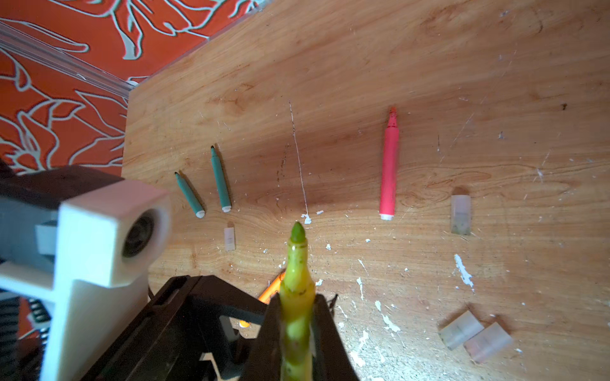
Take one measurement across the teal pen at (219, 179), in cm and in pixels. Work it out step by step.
Real size: about 12.3 cm
Opposite edges: (212, 145), (227, 212)
Size in the image = sqrt((227 - 212)^2 + (212 - 145)^2) = 69 px
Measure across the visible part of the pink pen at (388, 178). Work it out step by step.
Real size: about 12.4 cm
Opposite edges: (386, 220), (393, 107)
Size in the image = sqrt((393 - 386)^2 + (220 - 107)^2) = 113 px
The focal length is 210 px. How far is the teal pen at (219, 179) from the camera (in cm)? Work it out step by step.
Distance = focal length * real size / size in the image = 210 * 12.3 / 69 = 37.4 cm
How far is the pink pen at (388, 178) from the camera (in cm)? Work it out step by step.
Distance = focal length * real size / size in the image = 210 * 12.4 / 113 = 23.0 cm
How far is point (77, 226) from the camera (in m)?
0.07
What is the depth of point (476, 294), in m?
0.20
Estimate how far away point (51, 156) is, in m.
0.51
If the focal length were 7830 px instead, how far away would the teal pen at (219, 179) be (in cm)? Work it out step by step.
Distance = focal length * real size / size in the image = 7830 * 12.3 / 69 = 1395.8 cm
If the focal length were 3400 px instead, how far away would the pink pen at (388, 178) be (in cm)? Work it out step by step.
Distance = focal length * real size / size in the image = 3400 * 12.4 / 113 = 373.1 cm
